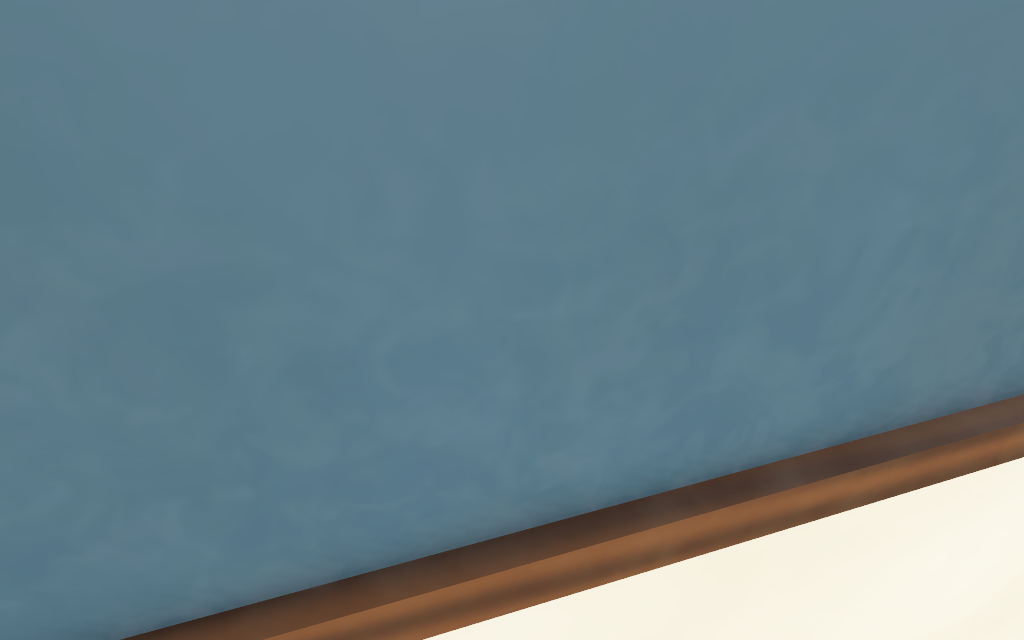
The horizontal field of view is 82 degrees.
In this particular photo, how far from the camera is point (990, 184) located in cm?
27.9

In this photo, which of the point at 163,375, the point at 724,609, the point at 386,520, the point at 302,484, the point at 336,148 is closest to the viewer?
the point at 336,148

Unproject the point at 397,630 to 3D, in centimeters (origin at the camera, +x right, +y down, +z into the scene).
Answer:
(-5.8, 15.8, 29.7)

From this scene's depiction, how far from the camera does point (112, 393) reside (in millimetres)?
206

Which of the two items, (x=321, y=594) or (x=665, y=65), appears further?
(x=321, y=594)

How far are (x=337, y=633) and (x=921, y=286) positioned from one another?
0.34 m

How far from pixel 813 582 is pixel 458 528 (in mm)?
351

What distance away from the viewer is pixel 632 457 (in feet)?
1.02

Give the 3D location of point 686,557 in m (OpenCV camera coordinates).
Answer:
(0.102, 0.139, 0.342)

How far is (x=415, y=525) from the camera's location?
289 millimetres

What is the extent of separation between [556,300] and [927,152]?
177 millimetres

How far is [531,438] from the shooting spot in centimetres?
28.0

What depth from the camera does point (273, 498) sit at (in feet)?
0.83

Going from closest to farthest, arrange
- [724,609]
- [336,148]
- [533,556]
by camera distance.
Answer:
[336,148] < [533,556] < [724,609]

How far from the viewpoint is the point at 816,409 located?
0.34 metres

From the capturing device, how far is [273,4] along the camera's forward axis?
15.9cm

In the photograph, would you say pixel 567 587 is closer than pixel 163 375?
No

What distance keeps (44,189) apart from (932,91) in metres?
0.32

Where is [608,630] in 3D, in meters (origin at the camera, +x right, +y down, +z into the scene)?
(0.070, 0.226, 0.426)

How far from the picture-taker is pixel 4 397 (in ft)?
0.64

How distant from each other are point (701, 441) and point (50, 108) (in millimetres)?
306

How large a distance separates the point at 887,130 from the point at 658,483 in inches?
8.08

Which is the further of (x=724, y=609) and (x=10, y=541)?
(x=724, y=609)
